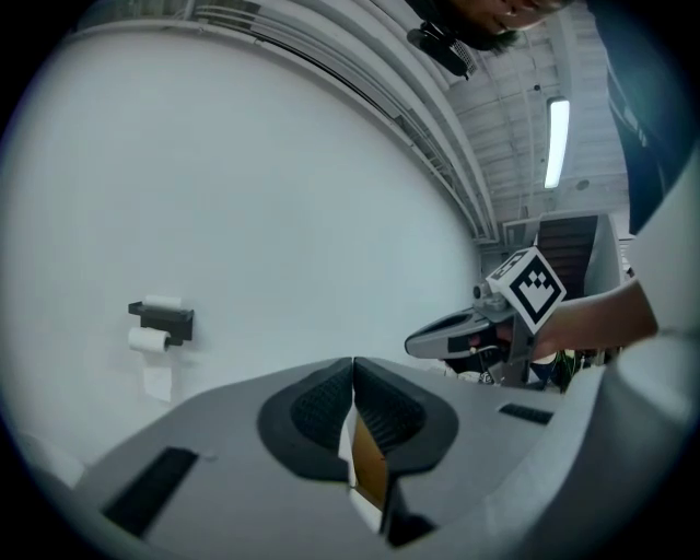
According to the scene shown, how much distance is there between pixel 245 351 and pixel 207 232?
405 mm

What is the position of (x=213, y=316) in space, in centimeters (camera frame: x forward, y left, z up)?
(42.2, 41.9, -12.0)

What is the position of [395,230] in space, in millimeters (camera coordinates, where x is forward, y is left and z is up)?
(1047, -301, 313)

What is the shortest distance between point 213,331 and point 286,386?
0.534 meters

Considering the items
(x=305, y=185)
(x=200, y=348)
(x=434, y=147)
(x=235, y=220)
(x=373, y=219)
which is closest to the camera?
(x=200, y=348)

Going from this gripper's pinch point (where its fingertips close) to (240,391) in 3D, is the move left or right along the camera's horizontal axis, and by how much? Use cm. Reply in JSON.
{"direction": "left", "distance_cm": 5.9}

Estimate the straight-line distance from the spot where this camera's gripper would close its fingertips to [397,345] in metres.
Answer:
1.010

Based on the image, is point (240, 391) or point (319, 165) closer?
point (240, 391)

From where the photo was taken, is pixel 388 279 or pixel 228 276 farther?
pixel 388 279

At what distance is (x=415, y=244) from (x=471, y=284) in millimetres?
2152

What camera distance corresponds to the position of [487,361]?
16.3 cm

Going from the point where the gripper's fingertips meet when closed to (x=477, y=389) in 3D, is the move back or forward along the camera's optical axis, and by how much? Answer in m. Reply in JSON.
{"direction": "back", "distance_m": 0.051}

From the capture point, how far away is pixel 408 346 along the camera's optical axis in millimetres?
187

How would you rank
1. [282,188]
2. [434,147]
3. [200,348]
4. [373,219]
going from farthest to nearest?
[434,147], [373,219], [282,188], [200,348]

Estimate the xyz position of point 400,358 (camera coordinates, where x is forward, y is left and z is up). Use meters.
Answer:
(1.015, -0.341, -0.537)

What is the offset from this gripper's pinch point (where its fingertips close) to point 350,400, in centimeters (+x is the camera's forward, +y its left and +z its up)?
(-0.8, 0.7, -3.4)

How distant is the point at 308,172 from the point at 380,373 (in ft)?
2.633

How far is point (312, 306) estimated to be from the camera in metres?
0.642

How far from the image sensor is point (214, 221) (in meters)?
0.433

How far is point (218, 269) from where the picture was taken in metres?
0.439

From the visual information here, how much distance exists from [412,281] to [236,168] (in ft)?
3.884

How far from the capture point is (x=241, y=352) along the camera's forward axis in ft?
1.516

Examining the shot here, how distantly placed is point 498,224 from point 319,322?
146.56 inches

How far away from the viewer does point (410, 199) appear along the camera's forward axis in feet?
4.033

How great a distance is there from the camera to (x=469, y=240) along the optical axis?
8.701 feet

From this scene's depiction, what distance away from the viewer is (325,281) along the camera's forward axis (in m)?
0.689

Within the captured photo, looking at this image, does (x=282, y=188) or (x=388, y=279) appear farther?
(x=388, y=279)
